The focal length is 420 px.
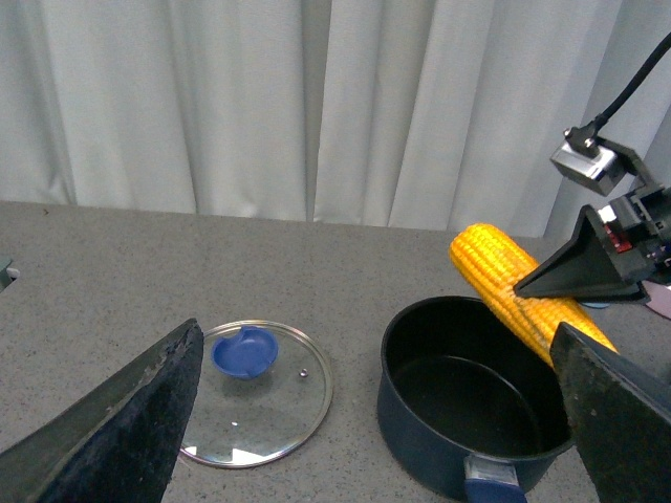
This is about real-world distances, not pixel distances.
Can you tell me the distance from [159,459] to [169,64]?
0.62m

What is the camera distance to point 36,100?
2.033 feet

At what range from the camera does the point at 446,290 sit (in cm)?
57.8

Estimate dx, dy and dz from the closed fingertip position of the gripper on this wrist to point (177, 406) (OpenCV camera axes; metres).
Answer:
(-0.043, 0.012, -0.016)

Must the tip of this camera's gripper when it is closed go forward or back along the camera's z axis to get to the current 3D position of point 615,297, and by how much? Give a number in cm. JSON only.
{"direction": "forward", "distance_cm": 16.7}

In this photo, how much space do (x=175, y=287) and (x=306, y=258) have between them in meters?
0.19

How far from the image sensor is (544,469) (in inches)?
12.24

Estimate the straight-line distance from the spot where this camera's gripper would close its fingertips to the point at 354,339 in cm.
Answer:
39.4

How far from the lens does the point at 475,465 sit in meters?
0.29

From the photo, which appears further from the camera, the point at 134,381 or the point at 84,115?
the point at 84,115

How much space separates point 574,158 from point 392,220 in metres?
0.42

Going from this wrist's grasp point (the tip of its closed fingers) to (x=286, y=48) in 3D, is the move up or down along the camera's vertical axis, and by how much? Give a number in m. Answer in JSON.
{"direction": "up", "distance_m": 0.297}

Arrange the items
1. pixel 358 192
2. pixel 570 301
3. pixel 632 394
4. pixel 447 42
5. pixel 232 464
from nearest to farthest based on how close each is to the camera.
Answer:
pixel 632 394, pixel 570 301, pixel 232 464, pixel 447 42, pixel 358 192

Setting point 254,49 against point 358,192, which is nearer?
point 254,49

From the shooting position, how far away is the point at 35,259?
0.57 meters

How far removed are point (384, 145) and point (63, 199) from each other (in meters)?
0.55

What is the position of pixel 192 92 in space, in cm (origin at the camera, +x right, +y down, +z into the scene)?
(-20.7, -24.0, 60.4)

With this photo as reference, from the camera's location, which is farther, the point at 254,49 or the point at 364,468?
the point at 254,49

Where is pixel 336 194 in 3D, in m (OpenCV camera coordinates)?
(0.002, -0.102, 0.670)

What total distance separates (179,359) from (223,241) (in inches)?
22.43

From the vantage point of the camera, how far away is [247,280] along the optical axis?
56.4cm

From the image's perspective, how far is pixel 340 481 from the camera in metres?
0.35

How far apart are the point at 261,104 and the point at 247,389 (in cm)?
39.5

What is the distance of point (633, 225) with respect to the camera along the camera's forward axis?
24.0cm

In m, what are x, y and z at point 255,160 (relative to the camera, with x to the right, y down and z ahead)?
(-0.123, -0.151, 0.648)

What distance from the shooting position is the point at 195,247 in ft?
2.02

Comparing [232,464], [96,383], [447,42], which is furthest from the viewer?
[447,42]
